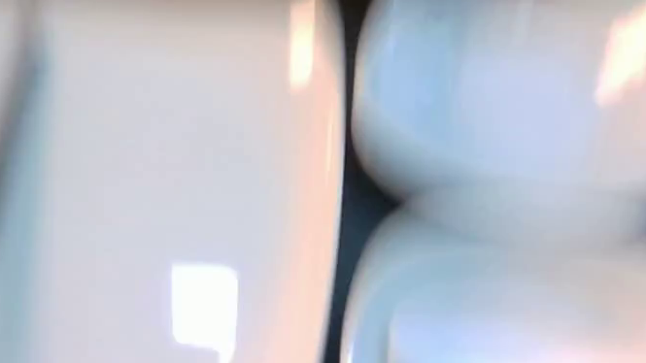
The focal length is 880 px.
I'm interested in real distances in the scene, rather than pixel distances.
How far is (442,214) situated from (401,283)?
33mm

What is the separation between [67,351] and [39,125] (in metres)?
0.093

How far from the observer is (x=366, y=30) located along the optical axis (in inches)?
14.26

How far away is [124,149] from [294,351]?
103mm

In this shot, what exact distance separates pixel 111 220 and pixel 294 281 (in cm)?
7.3

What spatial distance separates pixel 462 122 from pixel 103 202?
0.140 metres

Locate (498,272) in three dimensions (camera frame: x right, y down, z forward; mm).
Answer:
(62, 32, 318)

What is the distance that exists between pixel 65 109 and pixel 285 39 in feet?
0.300

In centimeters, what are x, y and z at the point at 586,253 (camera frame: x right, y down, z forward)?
(9.4, 2.6, 32.5)

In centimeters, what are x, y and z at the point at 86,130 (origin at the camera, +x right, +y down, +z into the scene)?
(-9.2, -2.0, 33.8)

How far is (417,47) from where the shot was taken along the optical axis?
0.356 metres

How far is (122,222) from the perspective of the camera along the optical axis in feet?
1.055

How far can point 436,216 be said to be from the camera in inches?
12.91

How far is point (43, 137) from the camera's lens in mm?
336

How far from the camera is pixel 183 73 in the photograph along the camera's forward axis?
0.351 metres

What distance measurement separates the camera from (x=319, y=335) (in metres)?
0.303

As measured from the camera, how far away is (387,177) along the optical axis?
0.336 metres

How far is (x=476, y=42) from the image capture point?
362 millimetres
